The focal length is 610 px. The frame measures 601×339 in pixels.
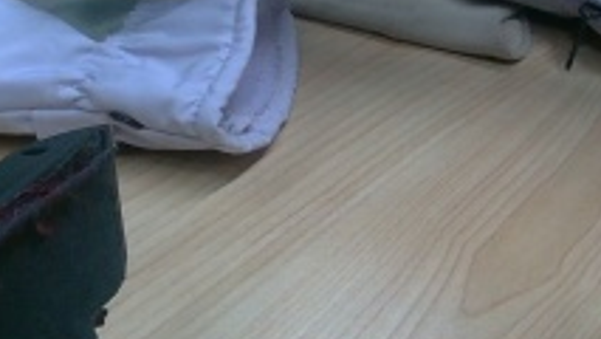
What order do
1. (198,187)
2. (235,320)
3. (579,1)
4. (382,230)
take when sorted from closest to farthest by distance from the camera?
(235,320), (382,230), (198,187), (579,1)

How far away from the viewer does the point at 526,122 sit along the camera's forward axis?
0.237 meters

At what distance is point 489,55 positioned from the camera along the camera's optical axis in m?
0.281

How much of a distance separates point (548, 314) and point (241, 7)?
0.146 metres

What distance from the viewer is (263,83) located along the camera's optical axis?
0.752ft

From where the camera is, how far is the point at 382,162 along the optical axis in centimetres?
22.0

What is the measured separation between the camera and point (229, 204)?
0.205m

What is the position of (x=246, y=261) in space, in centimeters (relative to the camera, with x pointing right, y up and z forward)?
(-1.5, -2.7, 18.4)

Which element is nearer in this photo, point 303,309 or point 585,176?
point 303,309

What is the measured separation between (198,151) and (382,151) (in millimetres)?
67

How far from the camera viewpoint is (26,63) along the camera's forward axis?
214 millimetres

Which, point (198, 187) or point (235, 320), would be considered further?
point (198, 187)

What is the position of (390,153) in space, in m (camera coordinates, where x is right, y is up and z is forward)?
(0.034, 0.006, 0.224)

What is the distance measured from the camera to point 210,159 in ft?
0.738

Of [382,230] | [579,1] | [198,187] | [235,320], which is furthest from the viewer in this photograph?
[579,1]

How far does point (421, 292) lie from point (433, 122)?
0.290 ft

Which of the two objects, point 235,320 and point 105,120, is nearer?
point 235,320

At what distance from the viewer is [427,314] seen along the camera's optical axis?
165mm

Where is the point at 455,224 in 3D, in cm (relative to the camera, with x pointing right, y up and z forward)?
(5.0, -1.7, 19.2)

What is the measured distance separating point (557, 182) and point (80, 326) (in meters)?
0.171

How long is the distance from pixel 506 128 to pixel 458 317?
98 millimetres

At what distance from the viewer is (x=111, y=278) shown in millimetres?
93

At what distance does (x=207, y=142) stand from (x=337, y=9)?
0.457 feet
